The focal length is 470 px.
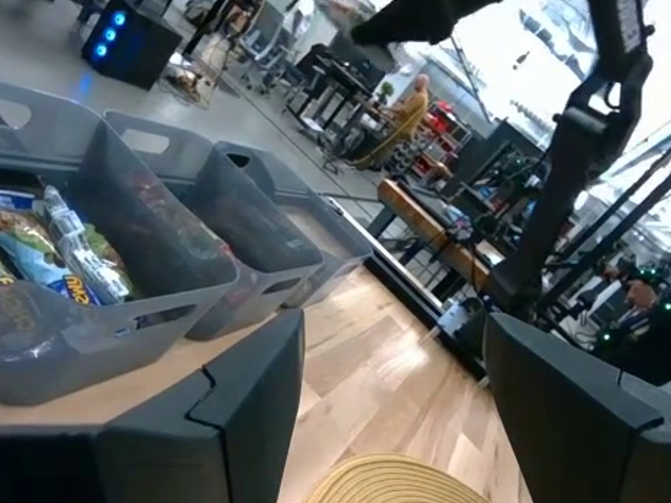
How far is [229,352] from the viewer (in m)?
0.082

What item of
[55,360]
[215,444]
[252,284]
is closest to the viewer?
[215,444]

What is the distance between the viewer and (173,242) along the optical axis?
35.9 cm

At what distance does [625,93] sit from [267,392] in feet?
1.997

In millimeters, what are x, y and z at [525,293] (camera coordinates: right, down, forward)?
(289, 64, 697)

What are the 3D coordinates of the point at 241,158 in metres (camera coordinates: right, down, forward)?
(-0.120, -0.119, 0.612)

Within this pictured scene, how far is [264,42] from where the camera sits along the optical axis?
13.224 ft

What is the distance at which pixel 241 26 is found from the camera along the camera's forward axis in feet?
12.548

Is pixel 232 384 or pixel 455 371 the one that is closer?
pixel 232 384

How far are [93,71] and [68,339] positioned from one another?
333.2 cm

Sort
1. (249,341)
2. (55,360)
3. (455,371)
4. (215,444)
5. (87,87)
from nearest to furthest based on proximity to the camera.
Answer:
(215,444) < (249,341) < (55,360) < (455,371) < (87,87)

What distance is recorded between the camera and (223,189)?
505 millimetres

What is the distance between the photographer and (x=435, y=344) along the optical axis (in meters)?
0.733

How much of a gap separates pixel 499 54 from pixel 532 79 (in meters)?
0.350

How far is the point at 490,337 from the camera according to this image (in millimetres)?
100

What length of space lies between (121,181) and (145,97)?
10.285ft

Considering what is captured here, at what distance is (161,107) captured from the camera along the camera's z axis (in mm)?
3188

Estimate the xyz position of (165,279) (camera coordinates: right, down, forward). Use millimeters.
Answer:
(-127, 21, 361)

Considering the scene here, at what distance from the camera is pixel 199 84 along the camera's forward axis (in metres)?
3.658

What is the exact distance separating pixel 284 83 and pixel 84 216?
4.121 meters

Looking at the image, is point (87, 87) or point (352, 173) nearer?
point (87, 87)

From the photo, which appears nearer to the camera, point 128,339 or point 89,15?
point 128,339

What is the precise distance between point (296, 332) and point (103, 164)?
35.1cm
